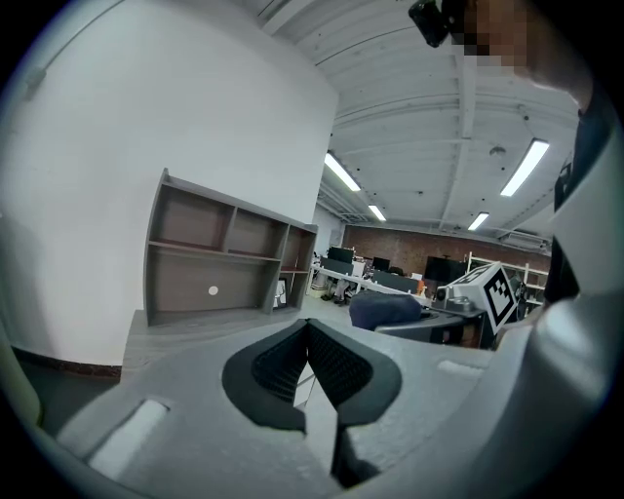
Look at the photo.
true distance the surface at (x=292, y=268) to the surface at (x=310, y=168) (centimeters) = 78.4
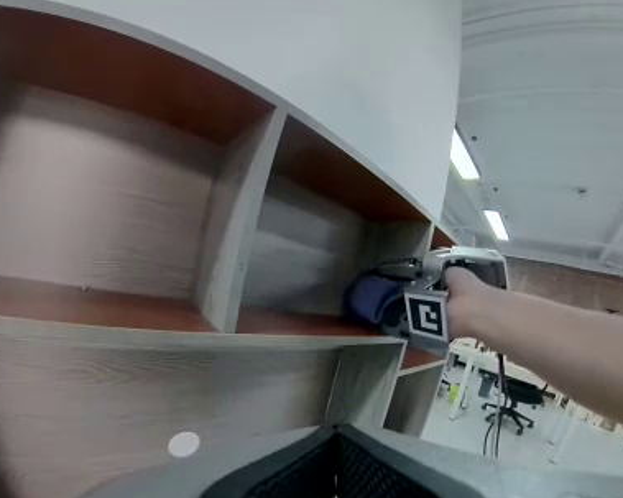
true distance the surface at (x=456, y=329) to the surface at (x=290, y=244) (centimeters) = 27.2
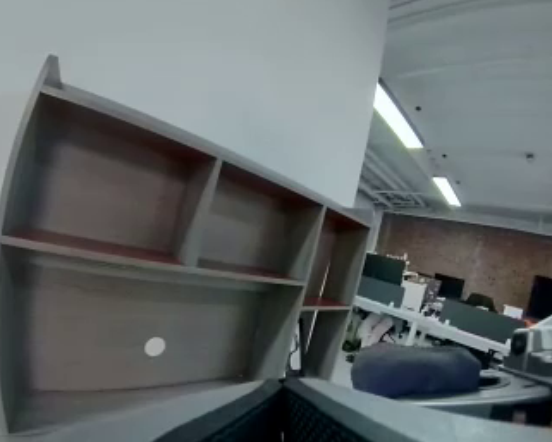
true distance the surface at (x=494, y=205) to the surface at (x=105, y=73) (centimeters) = 581.8
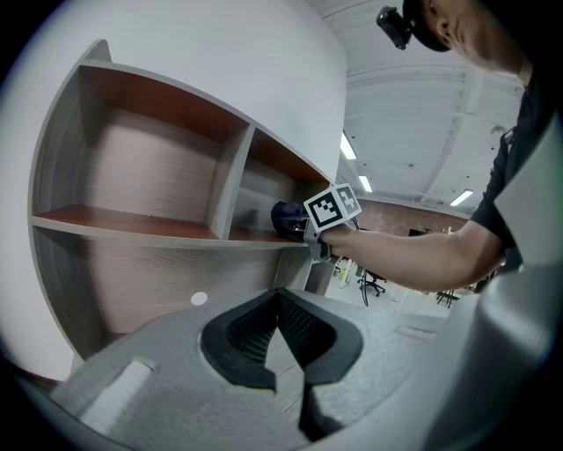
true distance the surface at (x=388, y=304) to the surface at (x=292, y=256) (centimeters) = 315.4
